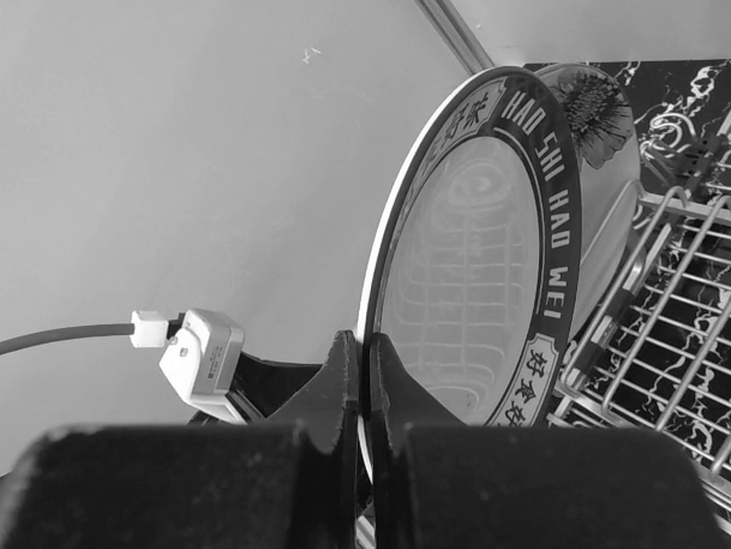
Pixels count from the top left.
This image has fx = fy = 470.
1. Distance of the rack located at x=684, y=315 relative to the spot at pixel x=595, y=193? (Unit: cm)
That's roughly 25.2 cm.
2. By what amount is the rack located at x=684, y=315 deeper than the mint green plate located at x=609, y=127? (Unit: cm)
17.3 cm behind.
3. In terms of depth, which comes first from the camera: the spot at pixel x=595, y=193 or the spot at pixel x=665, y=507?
Looks like the spot at pixel x=665, y=507.
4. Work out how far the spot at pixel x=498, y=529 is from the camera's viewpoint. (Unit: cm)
Looks like 2.9 cm.
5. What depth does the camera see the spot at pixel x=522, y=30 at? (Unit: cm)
I'd estimate 68.2 cm.
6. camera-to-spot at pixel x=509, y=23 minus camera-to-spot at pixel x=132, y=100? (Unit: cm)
Roughly 15.4 cm farther from the camera.
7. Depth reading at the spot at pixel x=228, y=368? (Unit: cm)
Roughly 26.9 cm from the viewpoint.
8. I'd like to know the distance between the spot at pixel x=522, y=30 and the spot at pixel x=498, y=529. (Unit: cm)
approx 78.2 cm
